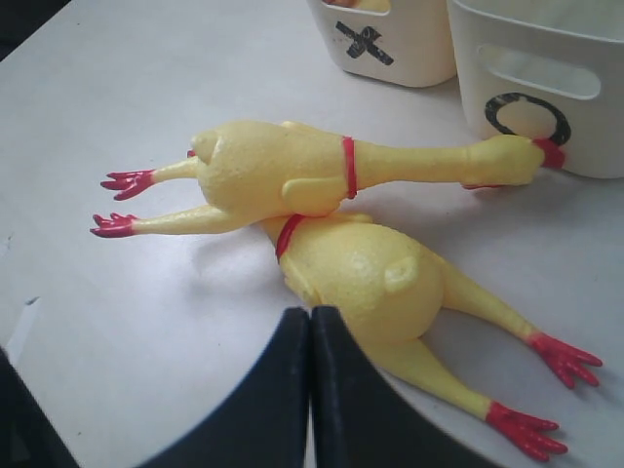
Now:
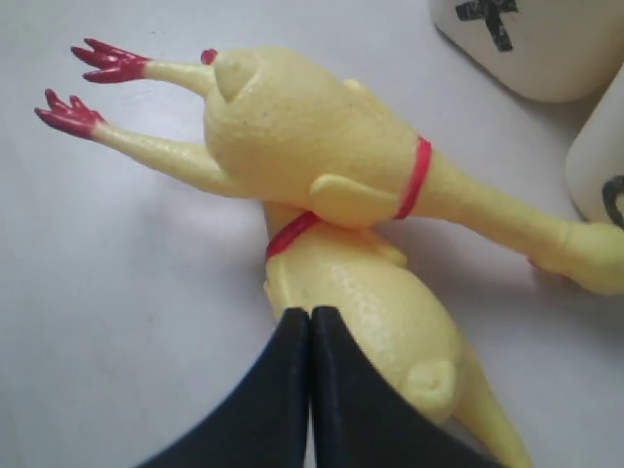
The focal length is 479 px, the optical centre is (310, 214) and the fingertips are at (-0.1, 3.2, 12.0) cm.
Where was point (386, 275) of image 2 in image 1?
[355, 229]
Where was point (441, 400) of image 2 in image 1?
[410, 278]
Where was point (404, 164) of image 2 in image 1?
[336, 154]
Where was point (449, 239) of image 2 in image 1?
[406, 200]
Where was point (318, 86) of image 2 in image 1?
[260, 131]
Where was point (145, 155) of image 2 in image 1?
[171, 226]
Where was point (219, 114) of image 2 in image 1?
[205, 173]
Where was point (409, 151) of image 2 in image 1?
[337, 145]
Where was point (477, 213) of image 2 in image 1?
[400, 166]
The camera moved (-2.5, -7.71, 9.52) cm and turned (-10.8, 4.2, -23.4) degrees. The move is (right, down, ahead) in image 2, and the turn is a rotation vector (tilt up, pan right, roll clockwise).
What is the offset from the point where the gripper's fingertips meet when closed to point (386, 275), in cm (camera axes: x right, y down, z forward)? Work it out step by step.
Match in image 1: (355, 229)
Lens distortion: small
Corrected for the turn = (355, 229) rotated by (10.8, -4.2, 23.4) degrees = (329, 150)
Disparity in y = 150 − 275 = -125 px
Pixels from centre = 150 − 214 = -64 px
Depth = (focal length × move down − pixels from centre × move ahead) / disparity = (479 × (-7.71) − (-64) × 9.52) / (-125) = (-3693.09 − (-609.28)) / (-125) = -3083.81 / (-125) = 24.7 cm
Right of the camera = (x − centre x) × depth / focal length = (386 − 310) × 24.7 / 479 = 3.9 cm
Down from the camera = (y − centre y) × depth / focal length = (275 − 214) × 24.7 / 479 = 3.1 cm
Offset = (right, down, depth) − fingertips = (3.9, 3.1, 24.7) − (-0.1, 3.2, 12.0) = (4.0, -0.1, 12.7) cm
Between the fingers? no
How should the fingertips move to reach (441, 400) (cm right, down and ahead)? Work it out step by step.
Match in image 1: (410, 278)
Lens distortion: small
Corrected for the turn = (410, 278) rotated by (10.8, -4.2, 23.4) degrees = (359, 216)
Disparity in y = 216 − 400 = -184 px
Pixels from centre = 216 − 214 = 2 px
Depth = (focal length × move down − pixels from centre × move ahead) / disparity = (479 × (-7.71) − 2 × 9.52) / (-184) = (-3693.09 − 19.04) / (-184) = -3712.13 / (-184) = 20.2 cm
Right of the camera ≈ 5.4 cm
Down from the camera ≈ 7.7 cm
Offset = (right, down, depth) − fingertips = (5.4, 7.7, 20.2) − (-0.1, 3.2, 12.0) = (5.5, 4.5, 8.2) cm
Between the fingers? no
